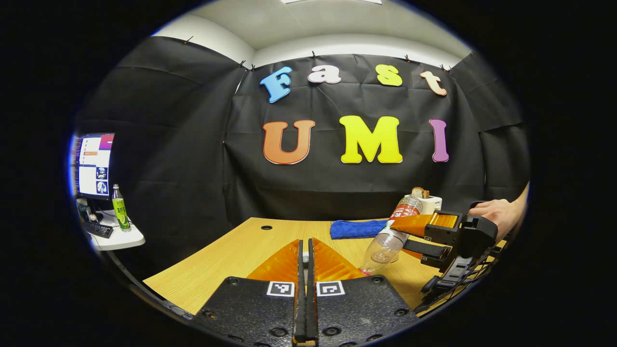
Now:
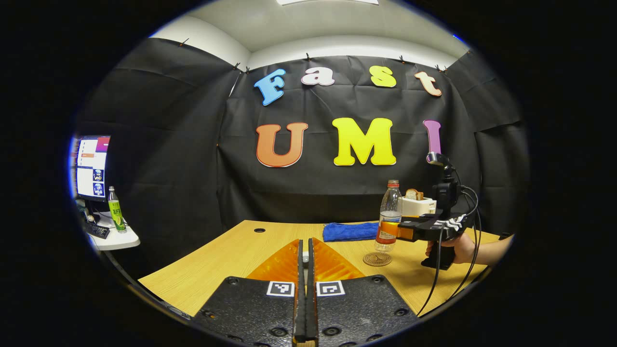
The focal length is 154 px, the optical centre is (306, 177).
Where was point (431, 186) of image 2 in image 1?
[437, 184]
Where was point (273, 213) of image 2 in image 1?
[280, 210]
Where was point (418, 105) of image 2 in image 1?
[424, 104]
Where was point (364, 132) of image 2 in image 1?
[371, 130]
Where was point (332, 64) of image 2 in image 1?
[338, 63]
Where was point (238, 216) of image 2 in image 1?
[245, 214]
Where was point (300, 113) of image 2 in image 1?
[306, 110]
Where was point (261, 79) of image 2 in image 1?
[267, 77]
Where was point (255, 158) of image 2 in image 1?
[262, 155]
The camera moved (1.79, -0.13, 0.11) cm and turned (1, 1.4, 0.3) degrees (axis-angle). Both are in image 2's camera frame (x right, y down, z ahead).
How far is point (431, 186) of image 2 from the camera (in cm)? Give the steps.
Match in image 1: (437, 184)
Lens distortion: too large to triangulate
Estimated depth ≈ 67.9 cm
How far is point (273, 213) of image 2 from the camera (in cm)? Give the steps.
Match in image 1: (280, 210)
Lens distortion: too large to triangulate
Estimated depth ≈ 80.6 cm
